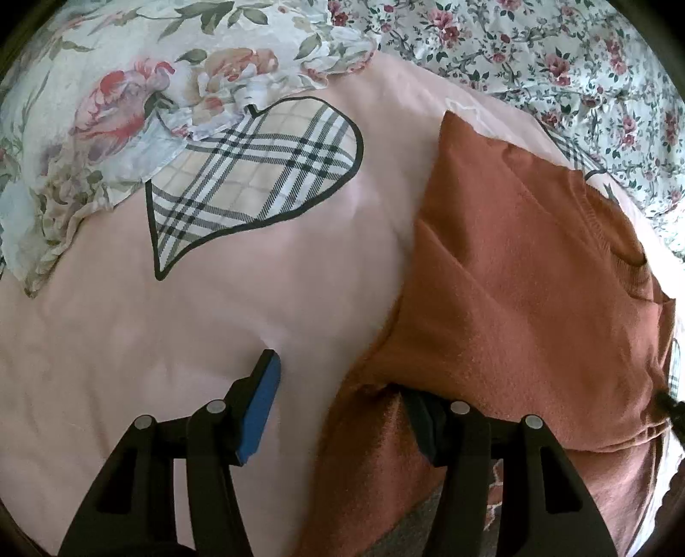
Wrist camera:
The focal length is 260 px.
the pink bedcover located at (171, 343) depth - 12 cm.
